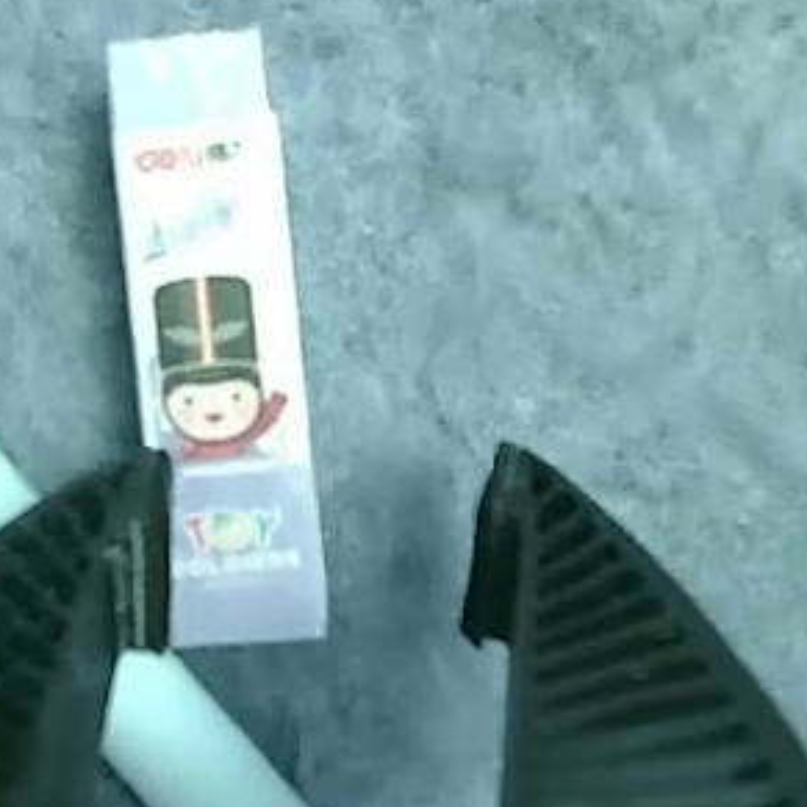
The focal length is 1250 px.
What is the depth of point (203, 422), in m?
0.14
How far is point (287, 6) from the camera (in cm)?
15.0
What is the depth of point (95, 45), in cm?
15.1
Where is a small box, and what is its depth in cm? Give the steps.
Location: (192, 123)
Edge pixels: (185, 37), (248, 641)
Span in the image = sqrt((248 - 185)**2 + (641 - 37)**2) = 607 px
Physical span ~ 6.6 cm
Depth = focal length * physical span / span in the image = 1250 * 6.6 / 607 = 13.6 cm
